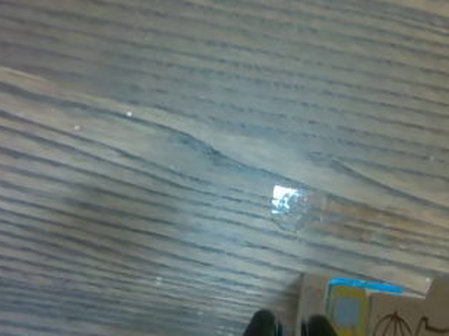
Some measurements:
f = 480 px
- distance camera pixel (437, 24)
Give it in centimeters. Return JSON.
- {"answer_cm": 22.4}
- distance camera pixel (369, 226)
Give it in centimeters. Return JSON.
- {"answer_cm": 20.1}
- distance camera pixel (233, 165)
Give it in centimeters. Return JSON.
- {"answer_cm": 19.6}
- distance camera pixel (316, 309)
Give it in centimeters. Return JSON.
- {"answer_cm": 17.0}
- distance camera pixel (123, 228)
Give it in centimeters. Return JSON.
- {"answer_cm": 18.6}
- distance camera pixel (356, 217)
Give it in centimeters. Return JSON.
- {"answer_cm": 20.1}
